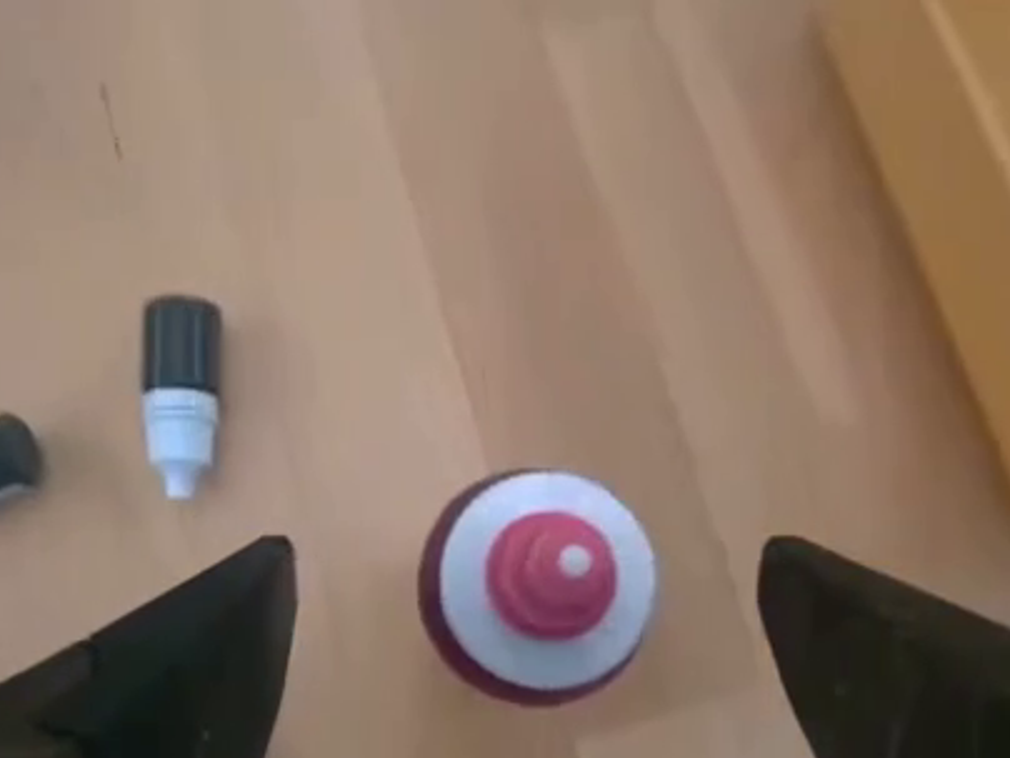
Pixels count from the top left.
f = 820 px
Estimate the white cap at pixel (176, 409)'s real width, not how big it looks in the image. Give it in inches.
Approximately 0.6in.

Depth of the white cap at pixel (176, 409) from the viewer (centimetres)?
Around 18.9cm.

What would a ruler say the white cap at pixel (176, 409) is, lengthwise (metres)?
close to 0.026m

